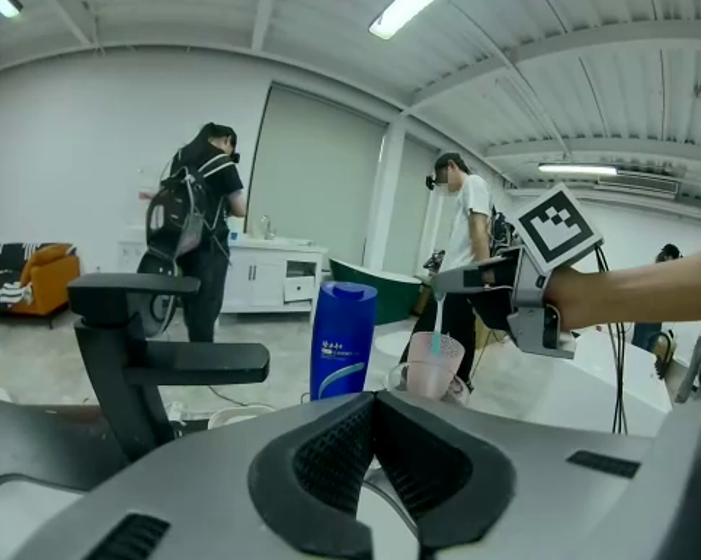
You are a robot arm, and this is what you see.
Query: farther from camera: point (419, 258) or the blue bottle at (343, 336)? Tell me briefly.
Result: The farther one is point (419, 258).
Query: Depth reading at point (375, 188)? Tell me briefly.
Result: I'd estimate 2.84 meters.
Query: Which is closer to where the photo was taken from, point (374, 147) or point (508, 172)? Tell me briefly.
Result: It's point (374, 147).
Query: For this image, is the camera closer to point (348, 240) or not, when compared with point (181, 323)? (yes/no)
Result: No
Query: In this picture, how far from the camera is point (237, 234)? Tell me briefly.
Result: That's 2.08 meters.
Query: Can you measure point (419, 258) to the blue bottle at (343, 336)? Tell me briefly.
Result: Roughly 3.45 meters in a straight line.
